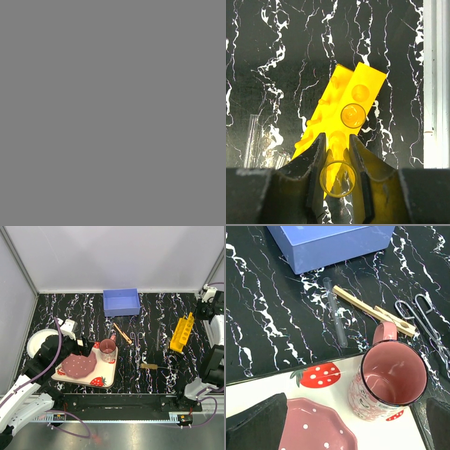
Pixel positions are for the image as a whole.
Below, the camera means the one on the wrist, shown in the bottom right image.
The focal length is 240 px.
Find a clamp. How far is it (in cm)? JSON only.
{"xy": [375, 312], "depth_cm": 45.1}
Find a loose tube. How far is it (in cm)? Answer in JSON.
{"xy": [336, 313], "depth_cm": 44.5}
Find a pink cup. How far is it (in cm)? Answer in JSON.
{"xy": [390, 375], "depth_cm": 37.8}
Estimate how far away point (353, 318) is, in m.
0.452
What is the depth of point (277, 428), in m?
0.131
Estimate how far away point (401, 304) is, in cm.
48.5
